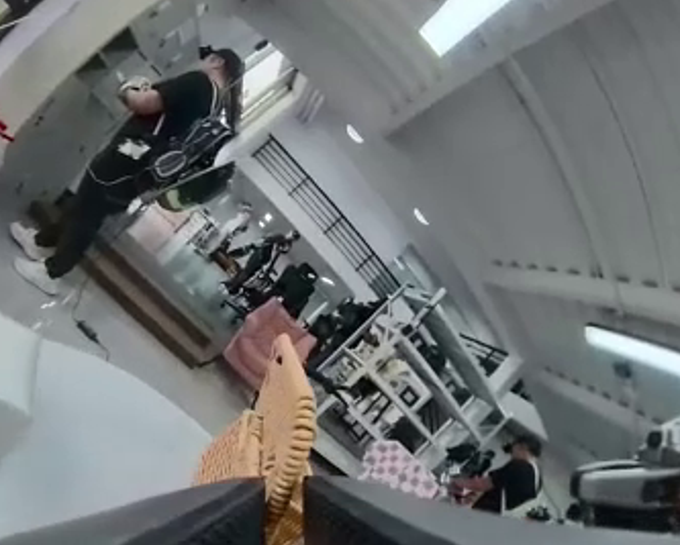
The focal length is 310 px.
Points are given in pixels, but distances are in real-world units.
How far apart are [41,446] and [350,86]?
3.470m

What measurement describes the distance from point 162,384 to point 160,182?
1.176 metres

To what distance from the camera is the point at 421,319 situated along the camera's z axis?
2844 millimetres

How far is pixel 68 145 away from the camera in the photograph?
5.260 ft

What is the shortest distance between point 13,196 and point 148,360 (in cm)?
148.7

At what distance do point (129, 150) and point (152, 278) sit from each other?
4.615 ft

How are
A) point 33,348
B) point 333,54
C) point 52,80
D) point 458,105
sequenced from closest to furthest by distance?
point 33,348 < point 52,80 < point 458,105 < point 333,54

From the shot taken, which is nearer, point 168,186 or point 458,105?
point 168,186

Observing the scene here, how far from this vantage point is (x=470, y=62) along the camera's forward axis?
6.131ft

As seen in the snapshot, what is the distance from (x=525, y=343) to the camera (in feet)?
13.042

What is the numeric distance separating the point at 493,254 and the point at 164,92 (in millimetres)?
3440

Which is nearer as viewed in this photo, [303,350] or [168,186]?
[168,186]

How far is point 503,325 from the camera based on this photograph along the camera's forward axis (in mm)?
3864

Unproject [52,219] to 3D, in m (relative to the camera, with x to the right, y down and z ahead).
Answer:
(-2.049, -0.483, 1.677)

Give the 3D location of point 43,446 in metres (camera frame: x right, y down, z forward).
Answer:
(-0.239, 0.136, 0.154)

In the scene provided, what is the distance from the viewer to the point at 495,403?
3.442 meters

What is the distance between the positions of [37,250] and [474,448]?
454.4 centimetres

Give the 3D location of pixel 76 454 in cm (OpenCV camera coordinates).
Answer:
(-22.8, 15.5, 17.8)

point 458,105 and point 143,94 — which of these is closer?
point 143,94

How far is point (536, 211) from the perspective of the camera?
258.1 centimetres

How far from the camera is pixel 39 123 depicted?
1.241 metres

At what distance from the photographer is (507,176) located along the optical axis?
258.0 cm

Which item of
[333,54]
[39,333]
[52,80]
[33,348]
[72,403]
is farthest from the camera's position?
[333,54]
